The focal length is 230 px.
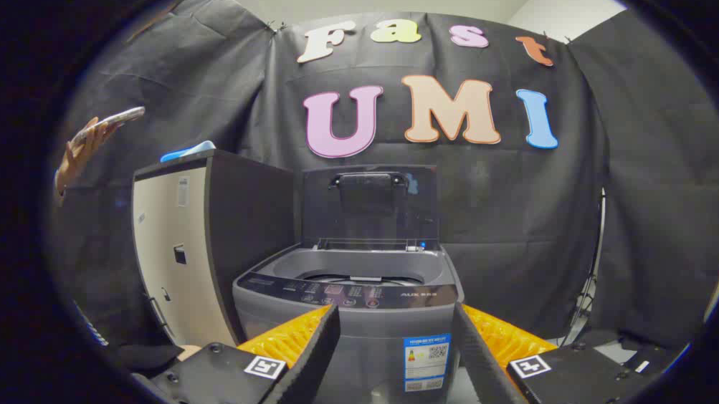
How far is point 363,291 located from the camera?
1.034 ft

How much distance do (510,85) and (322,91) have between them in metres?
0.729

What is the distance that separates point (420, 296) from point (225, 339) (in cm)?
35.7

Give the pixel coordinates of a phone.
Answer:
[114,120]

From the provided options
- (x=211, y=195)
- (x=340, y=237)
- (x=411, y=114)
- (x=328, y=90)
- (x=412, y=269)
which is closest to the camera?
(x=211, y=195)

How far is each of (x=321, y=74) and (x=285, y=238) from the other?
734 millimetres

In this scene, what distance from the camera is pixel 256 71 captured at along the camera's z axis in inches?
32.49

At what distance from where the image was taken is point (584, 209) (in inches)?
23.48

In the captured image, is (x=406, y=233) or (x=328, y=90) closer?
(x=406, y=233)

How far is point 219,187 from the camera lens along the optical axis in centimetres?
32.1

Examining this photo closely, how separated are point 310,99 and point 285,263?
70.2 cm

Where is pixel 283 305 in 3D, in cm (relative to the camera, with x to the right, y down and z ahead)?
(-10.5, 15.0, 26.8)

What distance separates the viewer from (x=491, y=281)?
66.5cm

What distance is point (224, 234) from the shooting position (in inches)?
13.07

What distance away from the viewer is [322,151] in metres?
0.814

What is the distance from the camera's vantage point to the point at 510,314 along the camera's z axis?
0.646m

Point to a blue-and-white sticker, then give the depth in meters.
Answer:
(425, 363), 0.234 meters

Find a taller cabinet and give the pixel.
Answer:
[184,254]

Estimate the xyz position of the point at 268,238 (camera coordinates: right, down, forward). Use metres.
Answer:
(-0.203, 0.086, 0.485)

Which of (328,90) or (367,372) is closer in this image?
(367,372)
